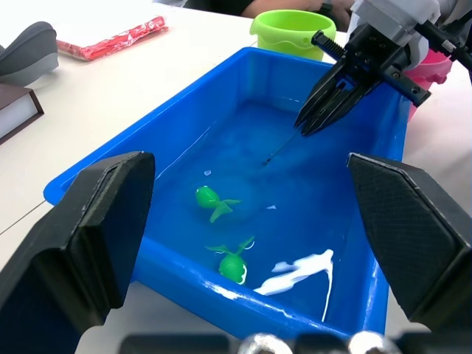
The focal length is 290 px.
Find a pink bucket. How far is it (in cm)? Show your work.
Location: (436, 73)
Endpoints: (422, 61), (442, 83)
Size in pixels = √((442 - 422)² + (83 - 61)²) = 30 px
True size ≈ 2.2 cm
Depth = focal length × true size / size in pixels = 290 × 2.2 / 30 = 21.3 cm
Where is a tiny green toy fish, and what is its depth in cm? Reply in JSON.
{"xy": [233, 267], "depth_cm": 19.5}
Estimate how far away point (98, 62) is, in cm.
51.4
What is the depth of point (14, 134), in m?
0.348
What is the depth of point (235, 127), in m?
0.323
